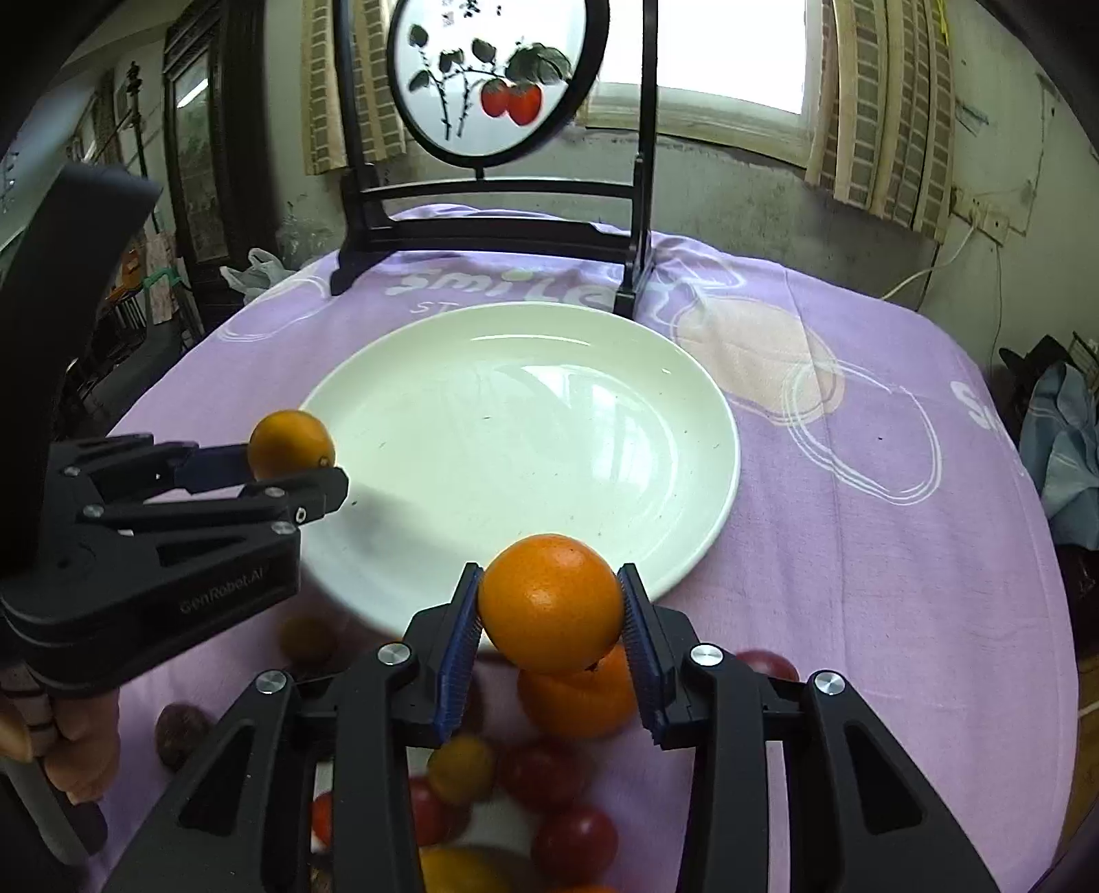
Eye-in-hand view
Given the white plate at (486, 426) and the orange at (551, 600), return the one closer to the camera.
orange
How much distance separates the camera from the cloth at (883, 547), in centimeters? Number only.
18.9
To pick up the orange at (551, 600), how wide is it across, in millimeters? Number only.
35
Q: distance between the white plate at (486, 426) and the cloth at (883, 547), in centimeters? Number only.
25.4
